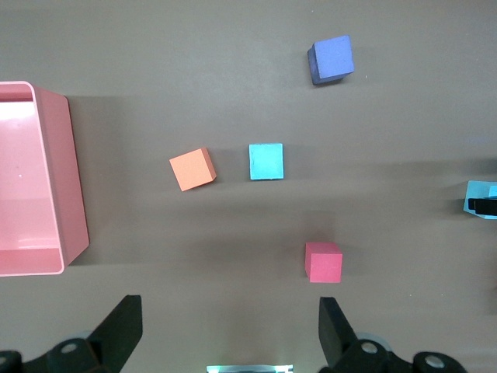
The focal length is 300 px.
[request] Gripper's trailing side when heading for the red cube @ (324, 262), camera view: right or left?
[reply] left
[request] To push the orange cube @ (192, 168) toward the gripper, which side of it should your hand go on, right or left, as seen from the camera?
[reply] left
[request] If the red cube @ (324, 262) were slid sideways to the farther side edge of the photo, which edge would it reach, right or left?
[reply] left
